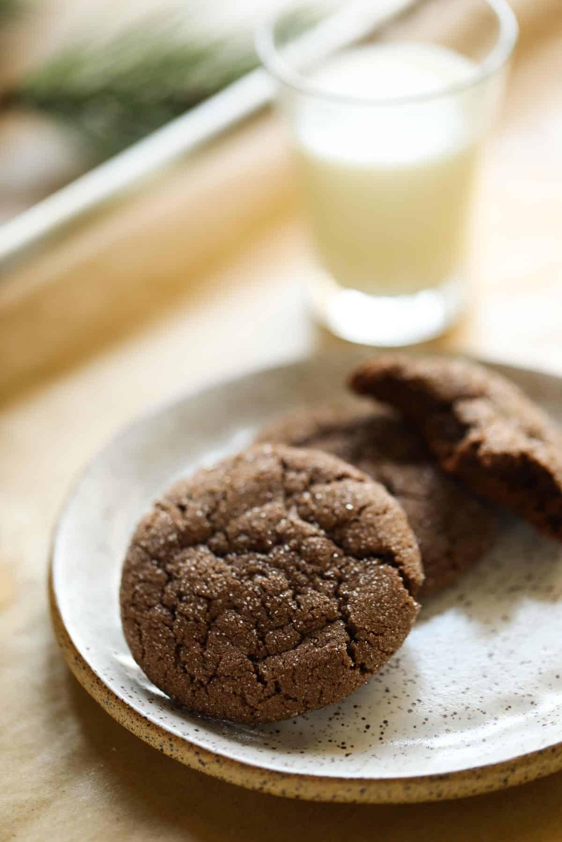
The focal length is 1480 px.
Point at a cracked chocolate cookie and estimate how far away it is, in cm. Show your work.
Pixel: (269, 586)
Edge pixels: (128, 639), (409, 530)
Apparent size = √((409 - 128)² + (639 - 530)²) = 301 px
Real size ≈ 7.4 cm
Distance = focal length · real size / apparent size = 1480 · 7.4 / 301 = 36.4 cm
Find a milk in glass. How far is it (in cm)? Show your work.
Pixel: (390, 164)
Edge pixels: (385, 293), (395, 43)
Apparent size = √((395 - 385)² + (293 - 43)²) = 250 px
Real size ≈ 8.0 cm
Distance = focal length · real size / apparent size = 1480 · 8.0 / 250 = 47.4 cm
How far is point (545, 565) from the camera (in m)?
0.392
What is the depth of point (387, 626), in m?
0.356
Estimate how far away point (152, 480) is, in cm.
42.4
